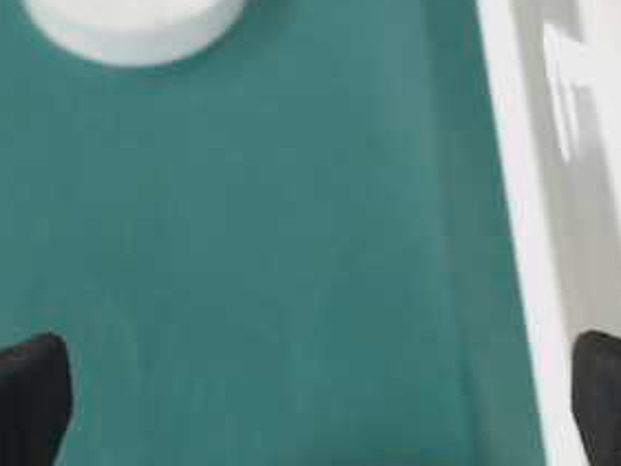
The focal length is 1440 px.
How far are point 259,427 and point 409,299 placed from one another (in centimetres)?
5.9

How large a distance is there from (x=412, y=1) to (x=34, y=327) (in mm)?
162

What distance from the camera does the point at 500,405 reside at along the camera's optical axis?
1.318 ft

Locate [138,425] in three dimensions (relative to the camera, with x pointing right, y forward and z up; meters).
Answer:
(-0.048, 0.395, -0.053)

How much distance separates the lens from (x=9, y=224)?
424 mm

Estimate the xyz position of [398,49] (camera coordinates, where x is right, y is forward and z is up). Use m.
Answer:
(0.028, 0.458, 0.058)

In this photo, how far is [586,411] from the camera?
0.153 m

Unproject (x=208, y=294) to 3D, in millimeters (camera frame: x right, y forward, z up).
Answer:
(-29, 415, -18)

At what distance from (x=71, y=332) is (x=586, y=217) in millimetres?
156

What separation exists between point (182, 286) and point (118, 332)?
23 millimetres

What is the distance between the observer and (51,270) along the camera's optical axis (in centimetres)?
41.7

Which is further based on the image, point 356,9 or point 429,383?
point 356,9

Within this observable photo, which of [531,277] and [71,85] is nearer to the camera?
[531,277]

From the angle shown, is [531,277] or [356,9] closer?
[531,277]

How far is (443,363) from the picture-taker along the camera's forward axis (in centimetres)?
40.8

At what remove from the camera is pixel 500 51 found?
0.412 m

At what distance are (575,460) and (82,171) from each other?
0.173 m

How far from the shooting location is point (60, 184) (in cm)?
43.1

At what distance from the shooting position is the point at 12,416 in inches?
5.47

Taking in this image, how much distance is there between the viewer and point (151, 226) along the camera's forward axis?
0.425 metres

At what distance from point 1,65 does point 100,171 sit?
0.049 m
